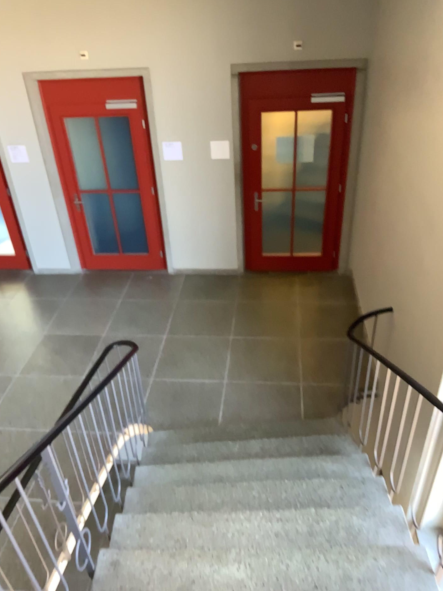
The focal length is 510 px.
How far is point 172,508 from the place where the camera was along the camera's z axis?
2.95 m

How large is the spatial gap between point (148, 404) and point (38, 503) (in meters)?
1.37

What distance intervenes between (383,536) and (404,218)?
2.15 m

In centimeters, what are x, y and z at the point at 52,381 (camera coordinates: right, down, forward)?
(-165, 83, 494)

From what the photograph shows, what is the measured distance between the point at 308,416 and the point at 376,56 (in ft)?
11.3

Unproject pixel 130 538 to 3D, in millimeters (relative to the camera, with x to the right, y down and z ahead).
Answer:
(-489, 1298, 2717)

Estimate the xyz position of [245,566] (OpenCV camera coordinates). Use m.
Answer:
(0.12, 1.33, 2.49)

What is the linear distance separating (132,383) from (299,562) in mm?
1508

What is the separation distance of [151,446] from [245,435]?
757 millimetres

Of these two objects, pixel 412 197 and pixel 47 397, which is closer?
pixel 412 197

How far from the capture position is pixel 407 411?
336 cm

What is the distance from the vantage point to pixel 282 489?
3.15 meters

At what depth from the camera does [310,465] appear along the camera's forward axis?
11.5 ft

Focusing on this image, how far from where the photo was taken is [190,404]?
460cm

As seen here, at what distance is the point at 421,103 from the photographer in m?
3.30

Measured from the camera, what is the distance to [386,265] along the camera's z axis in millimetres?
4266

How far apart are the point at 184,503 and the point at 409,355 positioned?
72.1 inches

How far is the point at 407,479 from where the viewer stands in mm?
3483

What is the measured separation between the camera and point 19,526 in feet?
10.2
